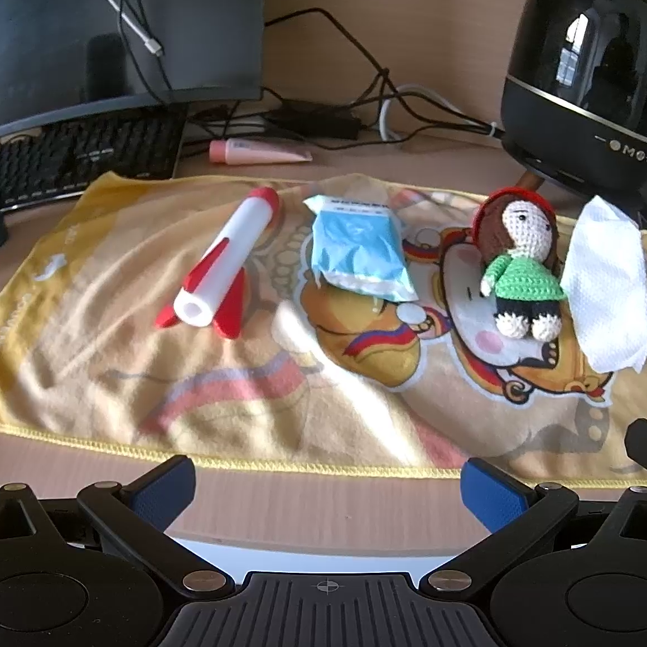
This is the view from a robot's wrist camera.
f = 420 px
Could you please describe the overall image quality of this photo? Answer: The image is a little soft and grainy, but the main objects are clear enough to make out.
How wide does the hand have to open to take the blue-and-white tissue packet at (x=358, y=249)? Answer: 6.5 centimeters
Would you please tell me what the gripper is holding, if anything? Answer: Nothing; it is empty.
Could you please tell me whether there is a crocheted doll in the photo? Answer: Yes, there is a crocheted doll in the photo.
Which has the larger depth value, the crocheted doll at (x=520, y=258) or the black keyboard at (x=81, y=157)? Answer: The black keyboard
